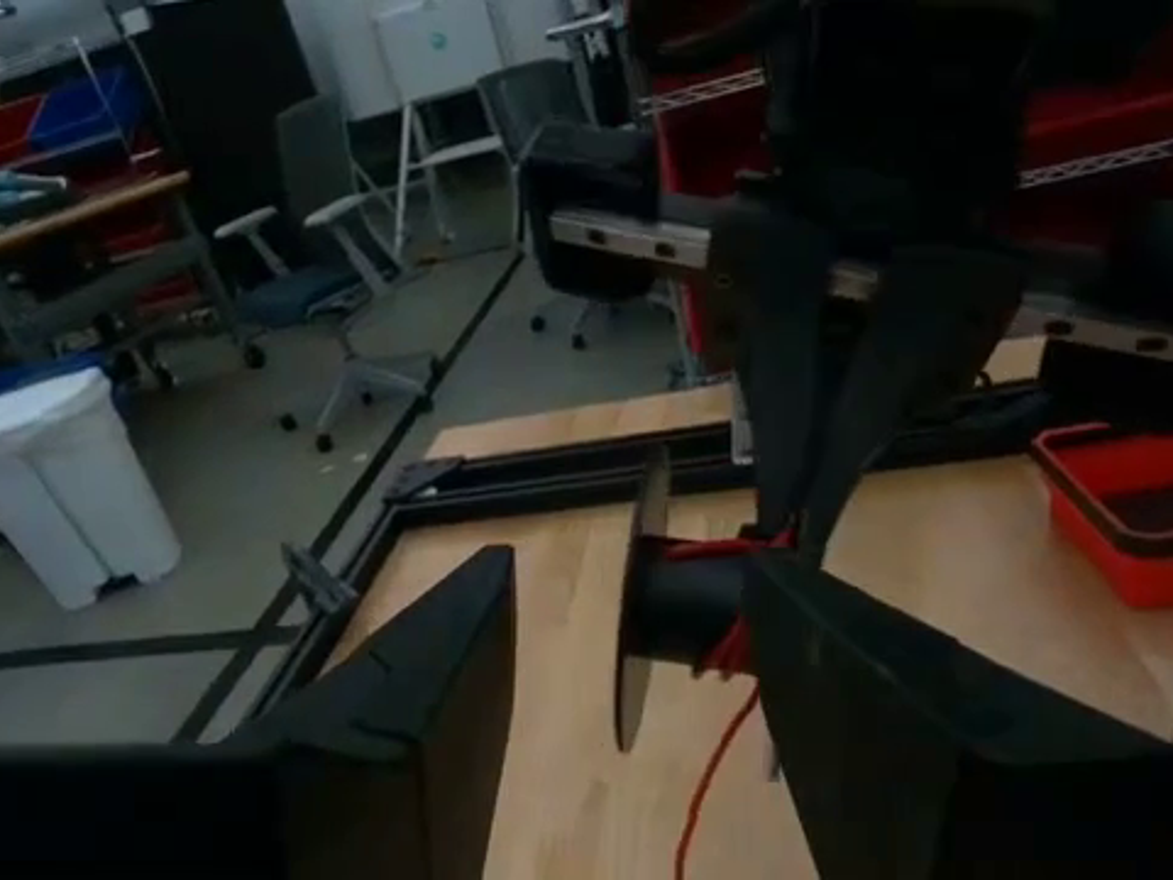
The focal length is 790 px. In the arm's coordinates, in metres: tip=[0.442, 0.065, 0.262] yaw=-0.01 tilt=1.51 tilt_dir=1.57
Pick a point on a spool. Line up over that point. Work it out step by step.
Spool: pixel (643, 600)
Going straight down, the gripper lands: below the image
Offset right in the image ≈ -0.004 m
Offset up in the image ≈ 0.051 m
Image right, in the arm's axes = (cos(yaw), sin(yaw)) = (cos(-0.01), sin(-0.01)) = (1.000, -0.010)
Image up, in the arm's axes = (-sin(yaw), cos(yaw)) = (0.010, 1.000)
Move = offset right × image right + offset up × image up = -0.004 × (1.000, -0.010) + 0.051 × (0.010, 1.000) = (-0.003, 0.051) m
Target = tip + move = (0.442, 0.065) + (-0.003, 0.051) = (0.439, 0.116) m
Length of the move = √((-0.003)² + 0.051²) = 0.051 m
Lined up before moving (within 0.02 m)? 0.051 ≥ 0.02, so no
